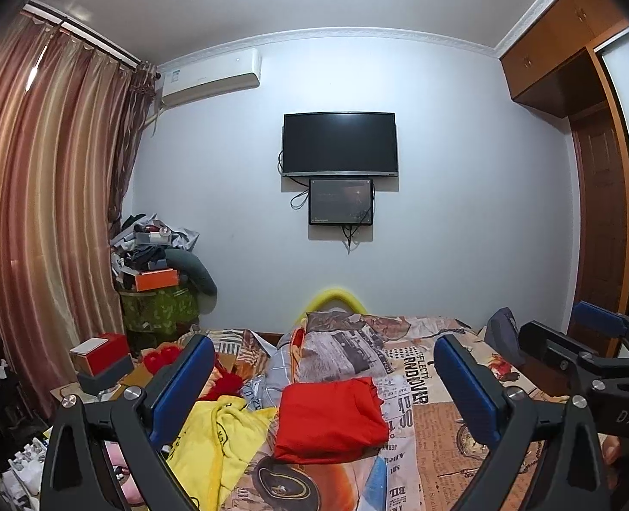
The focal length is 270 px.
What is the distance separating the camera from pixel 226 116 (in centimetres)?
166.1

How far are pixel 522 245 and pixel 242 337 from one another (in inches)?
77.48

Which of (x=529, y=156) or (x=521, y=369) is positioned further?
(x=529, y=156)

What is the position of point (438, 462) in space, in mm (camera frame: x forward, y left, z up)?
(316, -216, -364)

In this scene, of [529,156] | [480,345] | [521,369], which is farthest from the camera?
[529,156]

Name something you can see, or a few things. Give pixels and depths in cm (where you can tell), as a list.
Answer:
- folded red garment [330,419]: 46.4 cm
- crumpled yellow garment [216,441]: 38.2 cm
- printed bedspread [435,428]: 40.9 cm
- crumpled patterned quilt [337,346]: 78.4 cm
- wooden door [599,226]

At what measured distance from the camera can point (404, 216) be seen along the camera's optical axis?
5.242 ft

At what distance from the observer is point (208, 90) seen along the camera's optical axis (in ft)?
5.269

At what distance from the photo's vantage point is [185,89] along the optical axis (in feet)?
5.062

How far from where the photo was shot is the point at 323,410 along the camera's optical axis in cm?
49.5

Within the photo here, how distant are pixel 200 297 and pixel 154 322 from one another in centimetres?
48.6

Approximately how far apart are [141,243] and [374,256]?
1509 mm

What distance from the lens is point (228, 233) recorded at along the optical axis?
1735 millimetres

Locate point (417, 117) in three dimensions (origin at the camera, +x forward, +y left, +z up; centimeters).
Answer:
(150.9, -69.1, 94.7)

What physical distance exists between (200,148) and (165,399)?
199.8 cm

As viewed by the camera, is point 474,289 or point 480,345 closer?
point 480,345

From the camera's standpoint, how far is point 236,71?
4.833 feet

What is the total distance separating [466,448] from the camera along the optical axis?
1.085 ft
